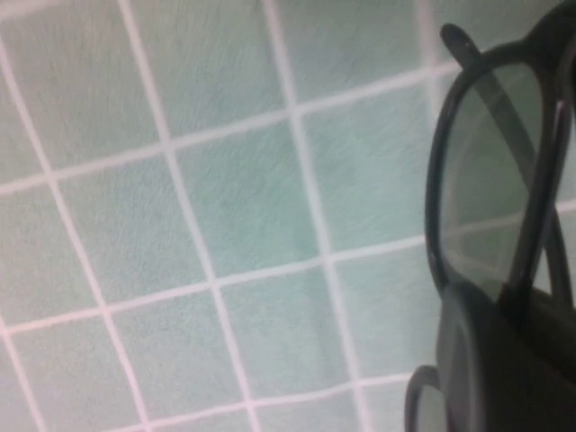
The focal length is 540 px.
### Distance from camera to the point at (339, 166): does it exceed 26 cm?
no

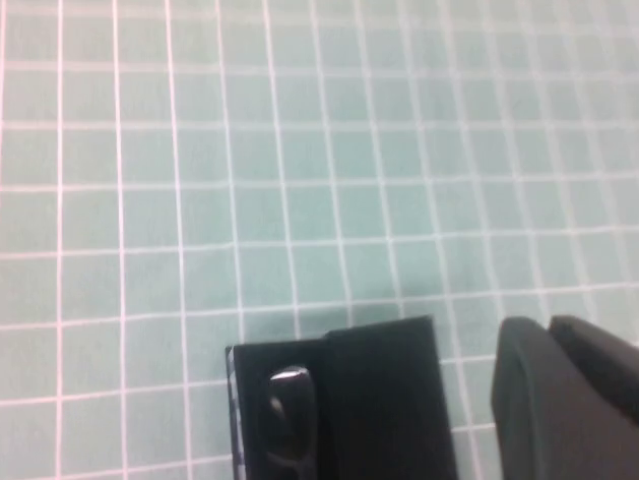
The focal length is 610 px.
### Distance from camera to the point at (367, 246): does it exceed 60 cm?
no

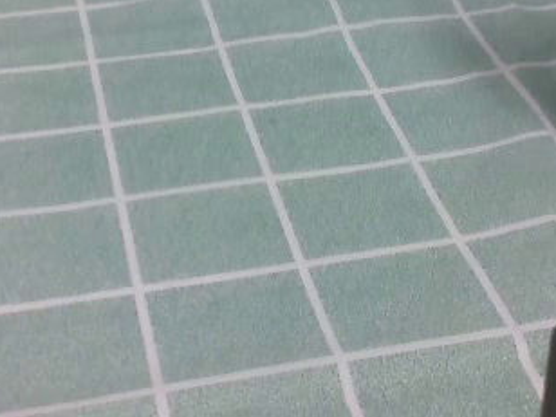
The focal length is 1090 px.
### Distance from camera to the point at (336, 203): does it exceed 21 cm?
yes

